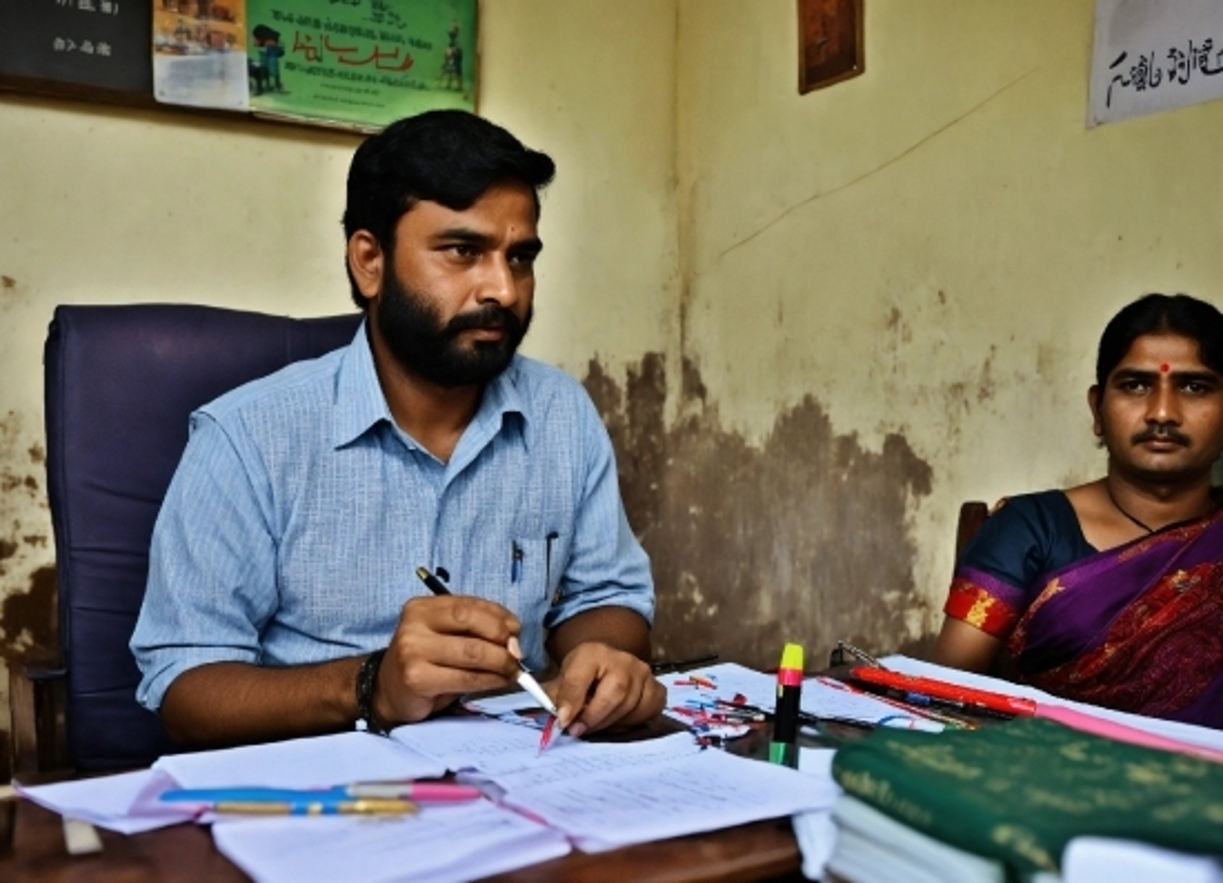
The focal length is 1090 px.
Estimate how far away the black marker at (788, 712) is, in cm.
100.5
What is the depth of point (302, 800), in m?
0.81
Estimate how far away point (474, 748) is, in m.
1.01
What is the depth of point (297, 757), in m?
0.92
